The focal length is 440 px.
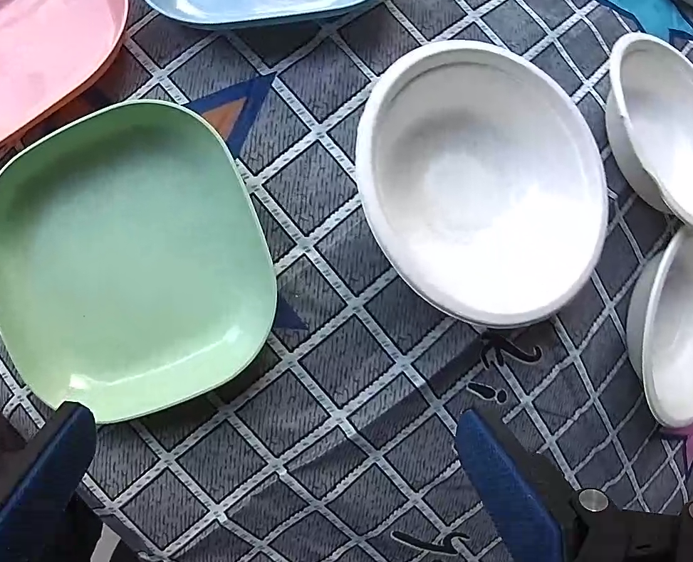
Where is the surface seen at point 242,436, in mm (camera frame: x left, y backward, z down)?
(51, -210, 80)

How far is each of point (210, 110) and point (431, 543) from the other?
0.895 ft

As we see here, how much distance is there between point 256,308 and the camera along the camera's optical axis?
0.189 meters

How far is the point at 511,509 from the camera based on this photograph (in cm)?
7.9

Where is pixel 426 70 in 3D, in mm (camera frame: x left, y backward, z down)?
(-39, -179, -93)

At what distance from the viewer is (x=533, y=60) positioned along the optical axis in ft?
0.734

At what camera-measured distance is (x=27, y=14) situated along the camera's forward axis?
0.556 ft

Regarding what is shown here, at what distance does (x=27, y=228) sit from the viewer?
176 mm

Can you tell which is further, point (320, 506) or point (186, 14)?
point (320, 506)

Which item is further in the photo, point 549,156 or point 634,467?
point 634,467

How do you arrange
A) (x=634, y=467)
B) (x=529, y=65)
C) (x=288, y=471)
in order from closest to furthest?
(x=529, y=65) < (x=288, y=471) < (x=634, y=467)

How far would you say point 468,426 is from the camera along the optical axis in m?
0.103

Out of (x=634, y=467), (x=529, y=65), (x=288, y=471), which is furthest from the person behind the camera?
(x=634, y=467)

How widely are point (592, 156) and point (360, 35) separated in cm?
13.2

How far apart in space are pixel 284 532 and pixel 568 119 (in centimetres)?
26.2

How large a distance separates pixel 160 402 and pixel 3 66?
8.26 inches

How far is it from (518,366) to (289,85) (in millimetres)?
191

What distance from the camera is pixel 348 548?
8.82 inches

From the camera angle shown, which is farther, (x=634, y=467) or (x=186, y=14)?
(x=634, y=467)

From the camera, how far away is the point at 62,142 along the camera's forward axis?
6.50 inches

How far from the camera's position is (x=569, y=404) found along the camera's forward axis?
23.9 cm

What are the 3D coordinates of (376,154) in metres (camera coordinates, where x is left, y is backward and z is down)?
(-0.013, -0.171, -0.050)

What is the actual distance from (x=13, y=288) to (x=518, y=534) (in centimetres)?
22.6
